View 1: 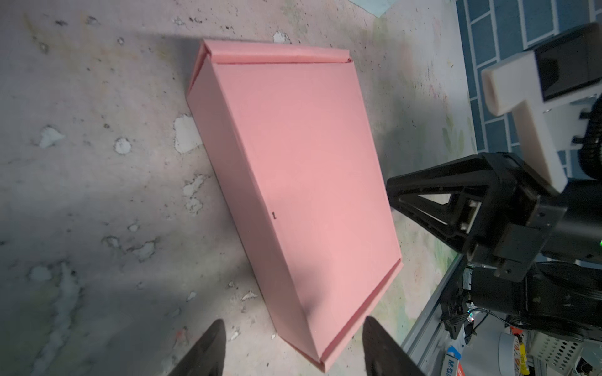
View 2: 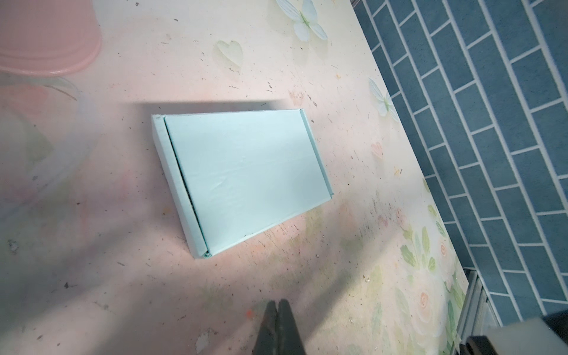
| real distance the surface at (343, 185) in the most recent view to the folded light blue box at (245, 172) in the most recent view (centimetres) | 18.9 |
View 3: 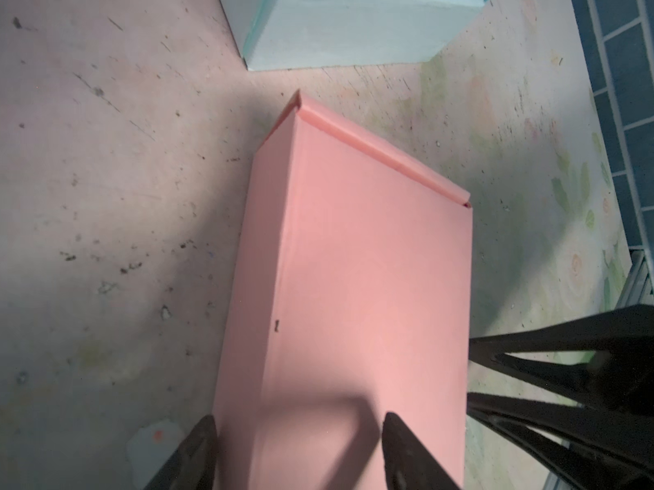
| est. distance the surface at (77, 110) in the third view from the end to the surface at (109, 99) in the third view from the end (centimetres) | 1.3 |
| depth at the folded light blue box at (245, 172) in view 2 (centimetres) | 17.3 |
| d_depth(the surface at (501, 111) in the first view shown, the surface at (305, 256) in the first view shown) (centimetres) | 3.6 |
